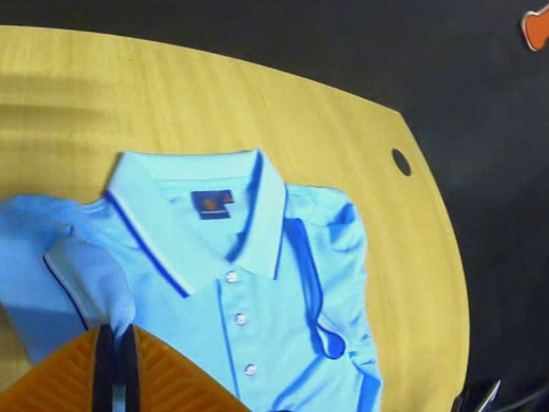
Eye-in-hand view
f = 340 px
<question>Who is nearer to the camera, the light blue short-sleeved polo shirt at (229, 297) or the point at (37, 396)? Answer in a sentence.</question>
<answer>Between the light blue short-sleeved polo shirt at (229, 297) and the point at (37, 396), the one more in the foreground is the point at (37, 396).</answer>
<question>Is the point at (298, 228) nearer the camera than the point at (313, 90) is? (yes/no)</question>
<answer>Yes.</answer>
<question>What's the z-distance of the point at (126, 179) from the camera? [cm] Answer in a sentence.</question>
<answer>Measured from the camera, the point at (126, 179) is 22.4 centimetres away.</answer>
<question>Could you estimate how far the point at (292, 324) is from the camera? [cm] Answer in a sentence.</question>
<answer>As far as I can tell, the point at (292, 324) is 27.5 centimetres from the camera.</answer>
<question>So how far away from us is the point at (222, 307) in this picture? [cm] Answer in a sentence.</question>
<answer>The point at (222, 307) sits 24.1 centimetres from the camera.</answer>
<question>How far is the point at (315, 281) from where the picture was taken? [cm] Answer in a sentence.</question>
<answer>The camera depth at the point at (315, 281) is 29.9 centimetres.</answer>
